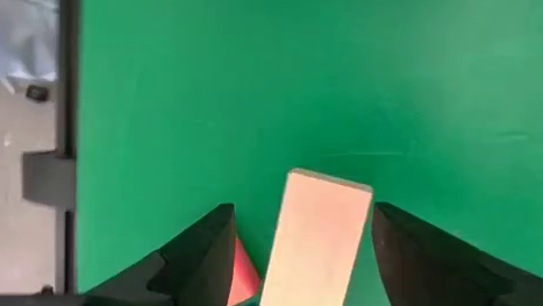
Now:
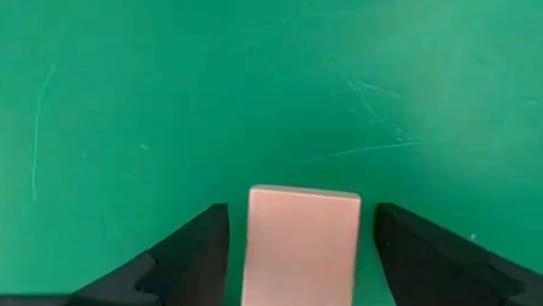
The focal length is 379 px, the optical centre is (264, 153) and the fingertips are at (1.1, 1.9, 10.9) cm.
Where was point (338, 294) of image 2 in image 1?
[343, 264]
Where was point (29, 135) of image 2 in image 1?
[125, 109]
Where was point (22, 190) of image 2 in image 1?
[114, 148]
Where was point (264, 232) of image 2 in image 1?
[294, 207]
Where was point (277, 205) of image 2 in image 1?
[307, 188]
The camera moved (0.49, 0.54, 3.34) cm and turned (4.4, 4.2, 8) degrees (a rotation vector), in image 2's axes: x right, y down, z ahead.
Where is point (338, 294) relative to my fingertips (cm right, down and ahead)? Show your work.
In image 1: (343, 264)
Lens distortion: small, but there's too little parallax to triangulate reliably
Depth by eye ≈ 9.1 cm
Right of the camera = (x - centre x) · depth / focal length = (338 - 264) · 9.1 / 379 = 1.8 cm
Down from the camera = (y - centre y) · depth / focal length = (294 - 153) · 9.1 / 379 = 3.4 cm
Offset = (right, down, depth) - fingertips = (1.8, 3.4, 9.1) - (1.1, 1.9, 10.9) = (0.7, 1.5, -1.8) cm
Between the fingers? yes
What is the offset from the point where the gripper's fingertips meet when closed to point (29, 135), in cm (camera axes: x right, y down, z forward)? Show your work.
In image 1: (125, 109)
Lens distortion: small
Without the rotation = (125, 109) rotated by (-4.4, -4.2, -8) degrees = (90, 160)
Disparity in x = 90 - 29 = 61 px
Pixels from centre = 90 - 264 = -174 px
Depth = (focal length · move right - pixels from centre · move ahead) / disparity = (379 · 0.49 - (-174) · 3.34) / 61 = (185.71 - (-581.16)) / 61 = 766.87 / 61 = 12.6 cm
Right of the camera = (x - centre x) · depth / focal length = (29 - 264) · 12.6 / 379 = -7.8 cm
Down from the camera = (y - centre y) · depth / focal length = (135 - 153) · 12.6 / 379 = -0.6 cm
Offset = (right, down, depth) - fingertips = (-7.8, -0.6, 12.6) - (1.1, 1.9, 10.9) = (-8.9, -2.5, 1.7) cm
Between the fingers? no
